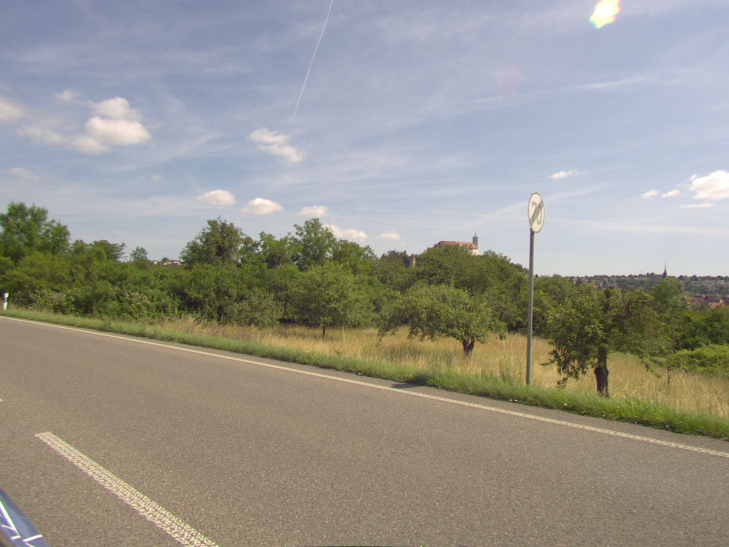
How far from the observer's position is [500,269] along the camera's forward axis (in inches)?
2685

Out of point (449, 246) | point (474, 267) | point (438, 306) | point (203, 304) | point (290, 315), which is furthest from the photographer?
point (449, 246)

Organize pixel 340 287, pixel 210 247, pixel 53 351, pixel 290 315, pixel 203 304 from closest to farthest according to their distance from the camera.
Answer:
pixel 53 351, pixel 340 287, pixel 290 315, pixel 203 304, pixel 210 247

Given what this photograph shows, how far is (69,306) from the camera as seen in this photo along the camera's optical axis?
32.4 m

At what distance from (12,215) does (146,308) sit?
2332 cm

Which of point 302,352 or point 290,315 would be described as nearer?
point 302,352

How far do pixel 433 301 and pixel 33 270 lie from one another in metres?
30.8

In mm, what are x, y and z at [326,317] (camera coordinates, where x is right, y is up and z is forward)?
(-2404, -2756, 29130)

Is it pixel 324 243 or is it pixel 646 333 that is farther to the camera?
pixel 324 243

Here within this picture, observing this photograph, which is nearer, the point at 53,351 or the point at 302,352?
the point at 53,351

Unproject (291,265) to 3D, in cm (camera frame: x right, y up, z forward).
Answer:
(-767, 88, 4768)

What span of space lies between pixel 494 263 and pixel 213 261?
43.9 metres

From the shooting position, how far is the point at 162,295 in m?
37.0

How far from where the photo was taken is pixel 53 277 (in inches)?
1455

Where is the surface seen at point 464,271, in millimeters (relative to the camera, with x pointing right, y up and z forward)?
(13525, 192, 61457)

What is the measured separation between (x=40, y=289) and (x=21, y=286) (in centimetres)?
396

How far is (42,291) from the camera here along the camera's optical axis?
31828 mm

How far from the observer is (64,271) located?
113 feet

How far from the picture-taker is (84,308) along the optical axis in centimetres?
3252

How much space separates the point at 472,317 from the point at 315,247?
3662cm

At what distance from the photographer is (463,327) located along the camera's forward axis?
68.5 ft

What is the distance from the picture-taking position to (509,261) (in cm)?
6912

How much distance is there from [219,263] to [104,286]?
11.2m
